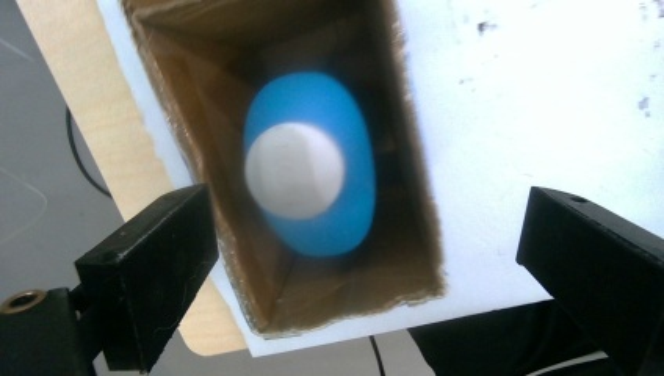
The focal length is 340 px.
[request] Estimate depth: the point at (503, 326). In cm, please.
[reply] 44.5 cm, roughly.
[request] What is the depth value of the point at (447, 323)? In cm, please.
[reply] Around 45.6 cm.
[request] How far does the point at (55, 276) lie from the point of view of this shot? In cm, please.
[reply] The camera is 120.8 cm from the point at (55, 276).
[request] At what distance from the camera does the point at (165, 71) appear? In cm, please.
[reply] 14.0 cm or so.
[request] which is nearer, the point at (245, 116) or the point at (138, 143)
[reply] The closer one is the point at (245, 116).
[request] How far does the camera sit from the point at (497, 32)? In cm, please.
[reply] That's 26.7 cm.
